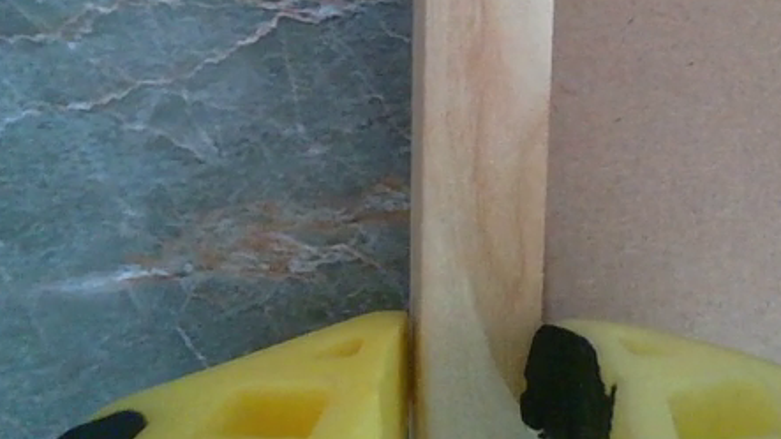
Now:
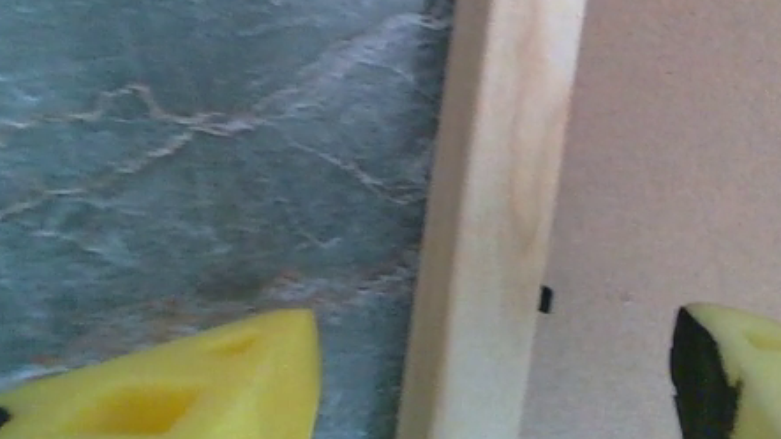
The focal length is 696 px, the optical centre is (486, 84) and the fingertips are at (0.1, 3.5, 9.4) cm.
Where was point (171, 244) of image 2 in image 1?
[263, 142]
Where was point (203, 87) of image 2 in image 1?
out of view
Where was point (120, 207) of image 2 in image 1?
[208, 100]
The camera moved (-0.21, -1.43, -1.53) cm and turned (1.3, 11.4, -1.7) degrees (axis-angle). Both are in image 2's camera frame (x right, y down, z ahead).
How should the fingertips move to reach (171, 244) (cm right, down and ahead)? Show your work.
Same point in image 1: (263, 142)
Lens distortion: small
Without the rotation = (263, 142) rotated by (-1.3, -11.4, 1.7) degrees = (95, 155)
Parallax in y = 155 - 244 = -89 px
Pixels from centre = 155 - 84 = 71 px
Depth = (focal length * move down - pixels from centre * move ahead) / parallax = (696 * (-1.43) - 71 * (-1.53)) / (-89) = (-995.28 - (-108.63)) / (-89) = -886.65 / (-89) = 10.0 cm
Right of the camera = (x - centre x) * depth / focal length = (171 - 486) * 10.0 / 696 = -4.5 cm
Down from the camera = (y - centre y) * depth / focal length = (244 - 84) * 10.0 / 696 = 2.3 cm
Offset = (right, down, depth) - fingertips = (-4.5, 2.3, 10.0) - (0.1, 3.5, 9.4) = (-4.6, -1.2, 0.6) cm
Between the fingers? maybe
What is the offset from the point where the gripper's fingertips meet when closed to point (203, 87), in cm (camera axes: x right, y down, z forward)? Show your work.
Same point in image 1: out of view, so can't triangulate
Estimated depth ~ 9.7 cm
Right of the camera = (x - centre x) * depth / focal length = (203 - 486) * 9.7 / 696 = -3.9 cm
Down from the camera = (y - centre y) * depth / focal length = (87 - 84) * 9.7 / 696 = 0.0 cm
Offset = (right, down, depth) - fingertips = (-3.9, 0.0, 9.7) - (0.1, 3.5, 9.4) = (-4.0, -3.5, 0.3) cm
Between the fingers? no
